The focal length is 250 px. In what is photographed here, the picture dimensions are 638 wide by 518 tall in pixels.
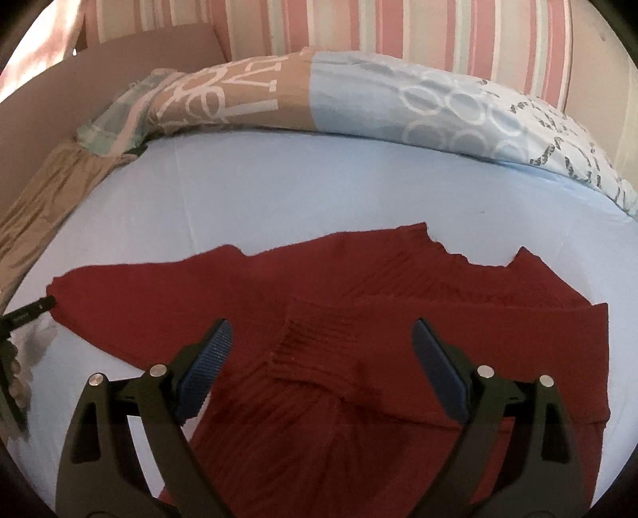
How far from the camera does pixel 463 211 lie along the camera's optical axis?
0.30 m

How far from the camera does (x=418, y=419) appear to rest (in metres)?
0.13

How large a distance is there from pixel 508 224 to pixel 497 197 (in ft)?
0.23

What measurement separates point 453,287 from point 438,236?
0.08m

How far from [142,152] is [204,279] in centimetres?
64.4

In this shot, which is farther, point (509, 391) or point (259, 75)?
point (259, 75)

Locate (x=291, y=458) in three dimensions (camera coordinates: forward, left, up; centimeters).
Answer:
(11.8, 1.8, -13.1)

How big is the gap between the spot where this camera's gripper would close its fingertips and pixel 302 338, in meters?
0.06

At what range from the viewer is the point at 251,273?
0.23 m

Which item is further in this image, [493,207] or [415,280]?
[493,207]

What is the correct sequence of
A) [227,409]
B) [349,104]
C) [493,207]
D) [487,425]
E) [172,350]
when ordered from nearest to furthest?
1. [487,425]
2. [227,409]
3. [172,350]
4. [493,207]
5. [349,104]

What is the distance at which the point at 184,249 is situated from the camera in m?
0.27

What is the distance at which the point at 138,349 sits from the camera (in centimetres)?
16.8

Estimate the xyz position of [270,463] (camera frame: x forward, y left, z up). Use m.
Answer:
(0.114, 0.032, -0.135)

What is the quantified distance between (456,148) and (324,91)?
0.30 m

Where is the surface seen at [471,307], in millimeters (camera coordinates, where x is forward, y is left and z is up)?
(188, -137, -47)

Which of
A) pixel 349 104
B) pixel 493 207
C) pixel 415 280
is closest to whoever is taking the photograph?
pixel 415 280

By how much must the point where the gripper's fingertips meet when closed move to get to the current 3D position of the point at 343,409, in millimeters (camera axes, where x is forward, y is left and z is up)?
(13, -15, -67)

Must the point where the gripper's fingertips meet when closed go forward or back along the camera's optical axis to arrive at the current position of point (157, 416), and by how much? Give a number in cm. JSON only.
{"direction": "back", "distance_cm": 8.2}

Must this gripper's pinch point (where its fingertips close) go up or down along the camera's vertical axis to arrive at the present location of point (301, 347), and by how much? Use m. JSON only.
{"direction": "down", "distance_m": 0.033}

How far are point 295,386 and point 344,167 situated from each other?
331 millimetres

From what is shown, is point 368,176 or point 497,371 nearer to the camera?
point 497,371

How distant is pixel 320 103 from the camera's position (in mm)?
440

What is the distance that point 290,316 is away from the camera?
0.638 feet

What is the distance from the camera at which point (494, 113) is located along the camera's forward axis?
361mm

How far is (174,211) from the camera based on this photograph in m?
0.33

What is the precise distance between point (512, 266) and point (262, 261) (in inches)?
10.94
